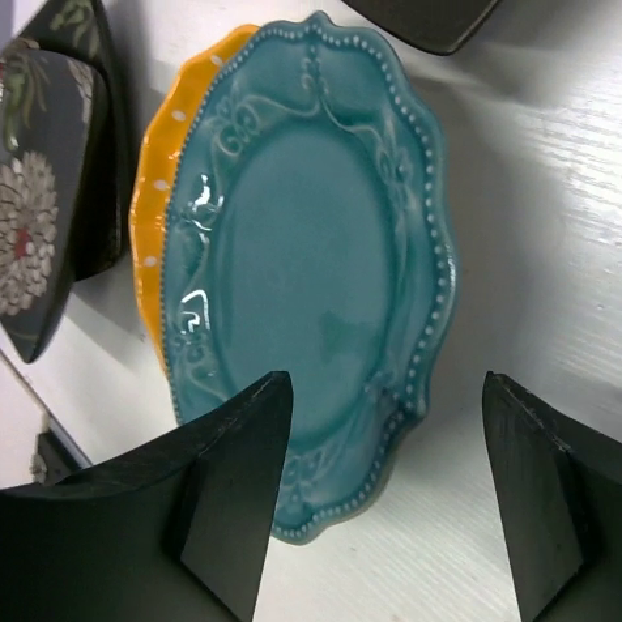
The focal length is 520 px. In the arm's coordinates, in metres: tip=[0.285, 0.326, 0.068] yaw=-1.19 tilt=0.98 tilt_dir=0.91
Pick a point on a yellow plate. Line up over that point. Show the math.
Yellow plate: at (167, 131)
Going straight down, the gripper lands at: (392, 381)
Offset right in the image ≈ -0.185 m
Offset up in the image ≈ 0.115 m
Image right, in the arm's axes = (cos(yaw), sin(yaw)) = (cos(-1.19), sin(-1.19)) = (0.372, -0.928)
Image up, in the arm's axes = (-sin(yaw), cos(yaw)) = (0.928, 0.372)
Move = offset right × image right + offset up × image up = -0.185 × (0.372, -0.928) + 0.115 × (0.928, 0.372) = (0.038, 0.214) m
Target = tip + move = (0.285, 0.326) + (0.038, 0.214) = (0.323, 0.540) m
Distance to move = √(0.038² + 0.214²) = 0.217 m
Lined up before the move (within 0.02 m)? 0.217 ≥ 0.02, so no
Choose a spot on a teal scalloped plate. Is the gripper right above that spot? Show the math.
Teal scalloped plate: at (309, 258)
Going straight down, the gripper lands at: (392, 381)
Offset right in the image ≈ -0.070 m
Offset up in the image ≈ 0.040 m
Image right, in the arm's axes = (cos(yaw), sin(yaw)) = (cos(-1.19), sin(-1.19)) = (0.372, -0.928)
Image up, in the arm's axes = (-sin(yaw), cos(yaw)) = (0.928, 0.372)
Move = offset right × image right + offset up × image up = -0.070 × (0.372, -0.928) + 0.040 × (0.928, 0.372) = (0.011, 0.080) m
Target = tip + move = (0.285, 0.326) + (0.011, 0.080) = (0.296, 0.406) m
Distance to move = √(0.011² + 0.080²) = 0.081 m
Lined up (within 0.02 m)? 0.081 ≥ 0.02, so no
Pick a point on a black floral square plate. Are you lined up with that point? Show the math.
Black floral square plate: at (54, 98)
Going straight down, the gripper lands at: (392, 381)
Offset right in the image ≈ -0.332 m
Offset up in the image ≈ 0.165 m
Image right, in the arm's axes = (cos(yaw), sin(yaw)) = (cos(-1.19), sin(-1.19)) = (0.372, -0.928)
Image up, in the arm's axes = (-sin(yaw), cos(yaw)) = (0.928, 0.372)
Move = offset right × image right + offset up × image up = -0.332 × (0.372, -0.928) + 0.165 × (0.928, 0.372) = (0.030, 0.369) m
Target = tip + move = (0.285, 0.326) + (0.030, 0.369) = (0.315, 0.695) m
Distance to move = √(0.030² + 0.369²) = 0.370 m
Lined up (within 0.02 m)? 0.370 ≥ 0.02, so no
